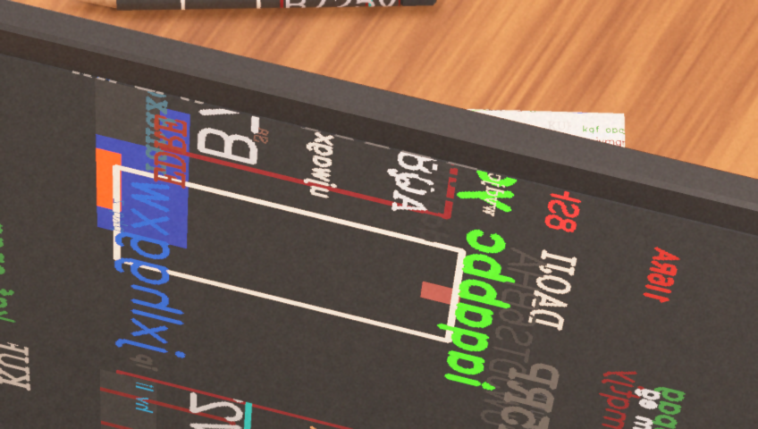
(1) which one closer to camera, the spot at pixel (509, 74) or the spot at pixel (408, 292)?
Solution: the spot at pixel (408, 292)
(2) The spot at pixel (119, 5) vs the spot at pixel (80, 362), which is nearer the lens?
Solution: the spot at pixel (80, 362)
(3) Estimate the distance from the camera to the spot at pixel (534, 96). A rough figure will do.
Solution: 0.86 m
(4) Could you tell me how far apart the spot at pixel (509, 74) and the spot at pixel (534, 96) really are? A rough figure will do.
Solution: 0.01 m
(5) Please tell me the depth of the spot at pixel (80, 217) as seen from the camera. A rough figure will do.
Solution: 0.66 m
(6) Can you tell how far the spot at pixel (310, 375) is from the camera? A rough figure will do.
Solution: 0.69 m
(7) In the actual world, the spot at pixel (80, 362) is how far from the spot at pixel (408, 292)? A rough figure will do.
Solution: 0.10 m
